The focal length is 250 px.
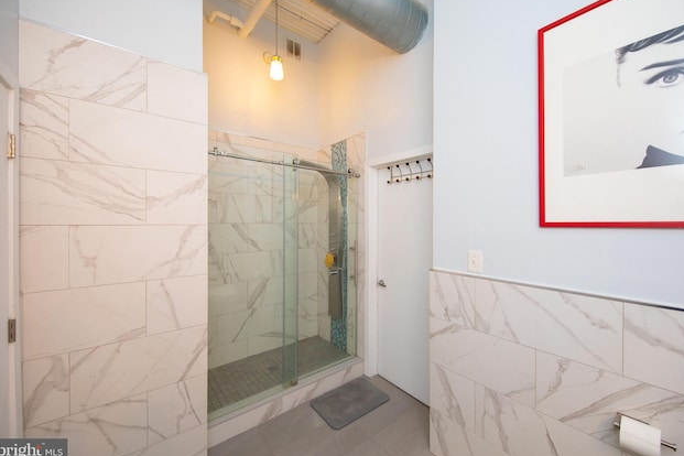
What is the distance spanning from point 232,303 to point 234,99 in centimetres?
185

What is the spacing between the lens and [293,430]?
1689mm

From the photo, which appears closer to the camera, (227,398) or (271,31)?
(227,398)

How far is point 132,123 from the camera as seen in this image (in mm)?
1231

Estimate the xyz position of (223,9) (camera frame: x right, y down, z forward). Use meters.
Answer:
(-1.04, -1.92, 2.26)

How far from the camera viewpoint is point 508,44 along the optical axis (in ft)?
3.94

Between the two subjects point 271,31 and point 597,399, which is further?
point 271,31

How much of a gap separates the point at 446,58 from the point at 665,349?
5.14 ft

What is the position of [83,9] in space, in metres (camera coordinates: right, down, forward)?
(-1.15, -0.97, 1.15)

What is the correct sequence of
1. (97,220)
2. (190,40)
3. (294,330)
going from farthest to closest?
(294,330), (190,40), (97,220)

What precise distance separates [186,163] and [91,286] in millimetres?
712

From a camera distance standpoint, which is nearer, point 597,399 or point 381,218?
point 597,399

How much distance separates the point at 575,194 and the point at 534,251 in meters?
0.28

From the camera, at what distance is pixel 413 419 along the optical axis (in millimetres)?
1783

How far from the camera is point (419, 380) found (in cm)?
198

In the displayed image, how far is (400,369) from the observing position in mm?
2126

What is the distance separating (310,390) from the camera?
1.99 metres

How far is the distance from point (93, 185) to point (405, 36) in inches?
81.7

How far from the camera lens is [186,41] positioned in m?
1.38

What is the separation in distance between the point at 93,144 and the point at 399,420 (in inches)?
93.6

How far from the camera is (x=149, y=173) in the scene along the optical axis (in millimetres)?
1271

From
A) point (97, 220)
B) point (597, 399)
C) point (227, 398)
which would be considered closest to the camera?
point (597, 399)

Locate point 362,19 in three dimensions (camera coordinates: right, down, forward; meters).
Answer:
(0.14, -1.33, 1.63)
